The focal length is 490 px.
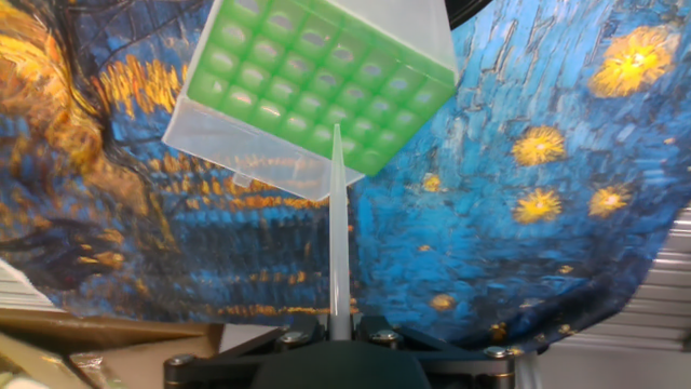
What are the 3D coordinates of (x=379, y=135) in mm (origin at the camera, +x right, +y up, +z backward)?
(18, 31, -279)

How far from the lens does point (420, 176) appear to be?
0.507m

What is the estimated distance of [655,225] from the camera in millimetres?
545

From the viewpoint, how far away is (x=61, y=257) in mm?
660

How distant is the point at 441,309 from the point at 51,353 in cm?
99.4

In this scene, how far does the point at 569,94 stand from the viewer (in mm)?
414

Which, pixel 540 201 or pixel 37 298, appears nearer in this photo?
pixel 540 201

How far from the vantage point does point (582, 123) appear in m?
0.437

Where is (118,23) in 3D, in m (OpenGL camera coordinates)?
(-0.181, 0.131, -0.385)

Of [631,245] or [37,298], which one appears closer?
[631,245]

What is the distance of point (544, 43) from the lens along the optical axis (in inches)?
14.84

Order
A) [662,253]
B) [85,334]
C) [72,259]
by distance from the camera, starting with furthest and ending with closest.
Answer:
1. [85,334]
2. [72,259]
3. [662,253]

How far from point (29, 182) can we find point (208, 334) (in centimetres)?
67.6

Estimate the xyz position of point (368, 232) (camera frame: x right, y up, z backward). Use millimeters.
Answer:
(25, -52, -593)

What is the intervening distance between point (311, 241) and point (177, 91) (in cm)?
25.9

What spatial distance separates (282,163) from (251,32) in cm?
16.7

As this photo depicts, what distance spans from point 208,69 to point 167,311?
25.63 inches

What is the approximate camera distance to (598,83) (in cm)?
40.3

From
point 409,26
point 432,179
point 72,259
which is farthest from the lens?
point 72,259

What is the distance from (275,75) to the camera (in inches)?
9.85

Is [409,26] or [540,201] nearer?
[409,26]

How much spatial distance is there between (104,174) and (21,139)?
0.083 metres

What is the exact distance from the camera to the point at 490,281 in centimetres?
66.3
